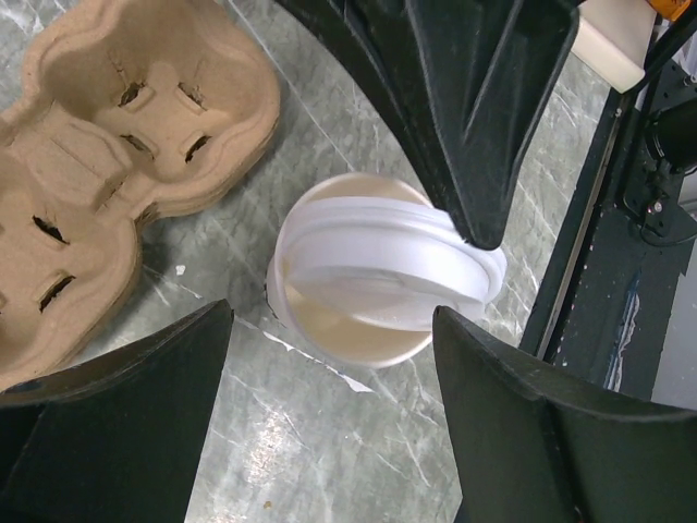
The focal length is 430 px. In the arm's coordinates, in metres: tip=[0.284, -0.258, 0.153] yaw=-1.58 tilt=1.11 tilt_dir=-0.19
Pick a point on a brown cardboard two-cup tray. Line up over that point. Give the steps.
Brown cardboard two-cup tray: pixel (146, 111)
Where the gripper would land: (309, 319)
Error right in the picture ≈ -0.081 m
Error up in the picture ≈ 0.121 m
Picture right, in the arm's axes = (cos(yaw), sin(yaw)) = (cos(-1.58), sin(-1.58)) = (-0.009, -1.000)
Picture up, in the arm's axes = (-sin(yaw), cos(yaw)) = (1.000, -0.009)
Move = error right * picture right + error up * picture up = -0.081 * (-0.009, -1.000) + 0.121 * (1.000, -0.009) = (0.122, 0.080) m
Target = tip + move = (0.284, -0.258) + (0.122, 0.080) = (0.406, -0.178) m
Distance to move = sqrt(0.122^2 + 0.080^2) = 0.146 m
Lined up already (within 0.02 m)? 0.146 >= 0.02, so no
